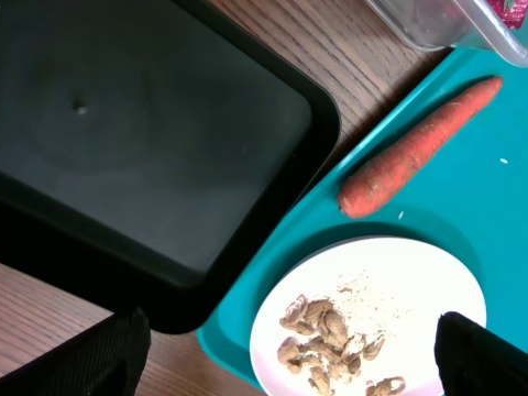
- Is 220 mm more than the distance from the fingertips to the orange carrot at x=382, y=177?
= Yes.
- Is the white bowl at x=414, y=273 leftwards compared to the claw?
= No.
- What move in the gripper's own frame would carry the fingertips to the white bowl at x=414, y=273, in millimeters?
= 91 right, 97 down, 146 forward
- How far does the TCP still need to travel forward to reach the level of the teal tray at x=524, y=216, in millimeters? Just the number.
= 168
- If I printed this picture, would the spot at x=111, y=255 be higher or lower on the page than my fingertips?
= Higher.
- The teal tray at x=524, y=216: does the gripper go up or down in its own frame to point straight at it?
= down
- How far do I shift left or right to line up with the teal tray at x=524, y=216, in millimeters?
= 177 right
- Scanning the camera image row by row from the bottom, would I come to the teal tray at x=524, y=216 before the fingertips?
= No.
